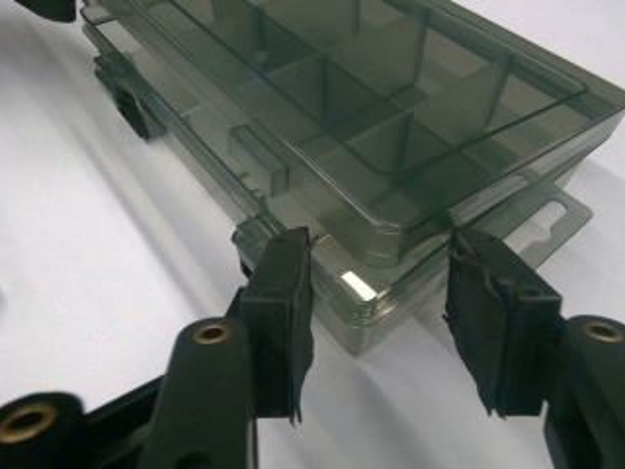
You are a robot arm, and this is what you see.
Which of pixel <424, 239> and pixel <586, 36> is at the front, depth-wise?
pixel <424, 239>
43 cm — is pixel <135, 167> closer than that to the camera? True or false?
true
how far away is pixel <493, 176> from the camera in this shot
11.1 cm
I want to know how far pixel <135, 167> is from pixel <77, 260>.
5.1 cm
Tell me how far it is between pixel <493, 176> and pixel <586, 36>.
22.1 cm
Seen from the camera, which is farther off, pixel <77, 260> or pixel <358, 174>?
pixel <77, 260>
Estimate depth: pixel <395, 198>.
11.1 cm
